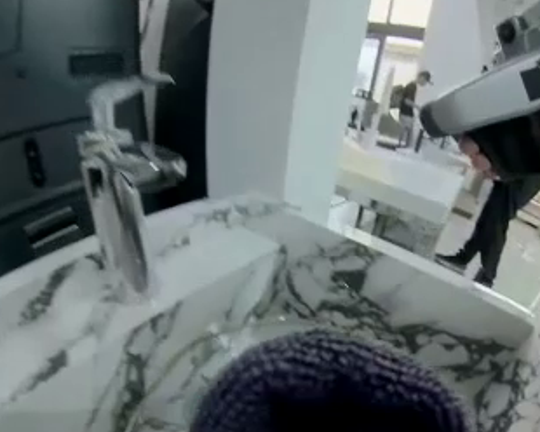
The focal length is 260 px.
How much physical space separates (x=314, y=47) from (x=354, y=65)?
16.0 cm

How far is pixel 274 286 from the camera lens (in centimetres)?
37.8

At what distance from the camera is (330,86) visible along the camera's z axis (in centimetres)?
50.4

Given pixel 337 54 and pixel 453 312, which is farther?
pixel 337 54

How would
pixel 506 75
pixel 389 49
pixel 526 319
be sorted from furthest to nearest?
pixel 389 49 → pixel 526 319 → pixel 506 75

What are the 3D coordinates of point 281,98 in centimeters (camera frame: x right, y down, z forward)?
(1.6, -20.6, 46.2)

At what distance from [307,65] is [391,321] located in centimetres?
42.5

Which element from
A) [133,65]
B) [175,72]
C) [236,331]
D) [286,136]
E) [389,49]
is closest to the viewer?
[236,331]

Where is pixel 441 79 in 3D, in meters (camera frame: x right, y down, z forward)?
(2.826, -2.549, 3.935)

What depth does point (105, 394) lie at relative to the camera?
0.19m

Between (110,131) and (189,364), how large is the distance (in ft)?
0.83

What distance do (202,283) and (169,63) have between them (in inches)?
31.42

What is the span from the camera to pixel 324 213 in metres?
0.68

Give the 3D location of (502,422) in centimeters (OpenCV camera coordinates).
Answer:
(20.3, 17.3, 12.8)

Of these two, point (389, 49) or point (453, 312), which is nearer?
point (453, 312)

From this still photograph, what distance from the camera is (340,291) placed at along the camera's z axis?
1.079 feet

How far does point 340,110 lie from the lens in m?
0.56

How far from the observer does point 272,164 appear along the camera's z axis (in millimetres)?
513

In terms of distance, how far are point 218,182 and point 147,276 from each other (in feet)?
1.39

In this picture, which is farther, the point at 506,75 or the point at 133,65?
the point at 133,65

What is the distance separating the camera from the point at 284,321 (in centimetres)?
38.9

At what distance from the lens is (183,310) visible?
0.826 feet

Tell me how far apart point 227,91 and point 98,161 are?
0.43 meters
